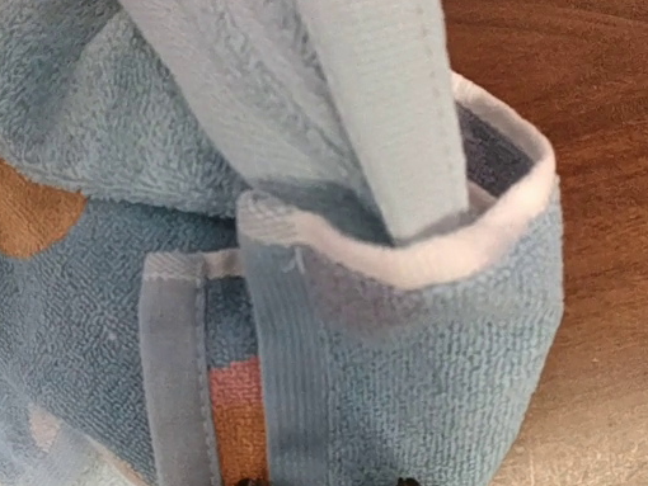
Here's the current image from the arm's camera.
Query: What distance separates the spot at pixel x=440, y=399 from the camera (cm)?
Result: 7.2 cm
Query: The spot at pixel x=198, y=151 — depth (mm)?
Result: 93 mm
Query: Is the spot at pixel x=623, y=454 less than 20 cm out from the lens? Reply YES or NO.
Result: YES
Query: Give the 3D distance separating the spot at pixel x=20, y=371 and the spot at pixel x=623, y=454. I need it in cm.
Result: 16.9 cm
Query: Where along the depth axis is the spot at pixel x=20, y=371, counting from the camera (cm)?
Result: 8.9 cm
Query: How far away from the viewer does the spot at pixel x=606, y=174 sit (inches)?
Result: 3.7 in
